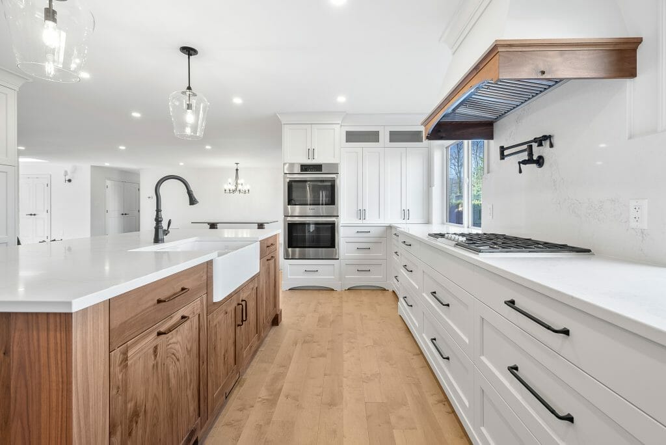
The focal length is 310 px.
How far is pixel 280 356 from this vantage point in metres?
2.32

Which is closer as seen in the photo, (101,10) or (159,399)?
(159,399)

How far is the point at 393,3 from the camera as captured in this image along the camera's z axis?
2002mm

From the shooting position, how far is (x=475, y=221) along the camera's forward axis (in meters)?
3.38

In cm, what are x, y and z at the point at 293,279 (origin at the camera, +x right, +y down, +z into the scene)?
(-54, 78, 429)

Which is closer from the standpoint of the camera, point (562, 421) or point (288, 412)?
point (562, 421)

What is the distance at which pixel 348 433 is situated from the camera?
1508mm

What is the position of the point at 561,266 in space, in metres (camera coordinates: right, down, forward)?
(0.83, 0.16, 1.13)

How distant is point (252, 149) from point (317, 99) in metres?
3.76

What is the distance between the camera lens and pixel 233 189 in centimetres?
956

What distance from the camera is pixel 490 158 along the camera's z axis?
2.44 metres

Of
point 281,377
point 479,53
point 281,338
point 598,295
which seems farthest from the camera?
point 281,338

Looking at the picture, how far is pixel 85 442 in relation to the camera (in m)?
0.76

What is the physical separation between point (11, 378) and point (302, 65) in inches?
111

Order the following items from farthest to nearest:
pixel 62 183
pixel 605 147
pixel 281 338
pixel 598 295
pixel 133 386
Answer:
pixel 62 183
pixel 281 338
pixel 605 147
pixel 133 386
pixel 598 295

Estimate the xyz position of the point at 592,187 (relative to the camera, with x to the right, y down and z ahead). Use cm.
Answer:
(120, -16, 144)

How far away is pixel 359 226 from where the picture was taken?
4340 mm

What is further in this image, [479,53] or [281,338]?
[281,338]

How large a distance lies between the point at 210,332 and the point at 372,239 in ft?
10.1

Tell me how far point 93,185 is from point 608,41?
1131 centimetres

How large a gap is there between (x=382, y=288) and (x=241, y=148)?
4540 millimetres

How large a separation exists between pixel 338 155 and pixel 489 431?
11.5ft

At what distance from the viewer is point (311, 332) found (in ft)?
9.20
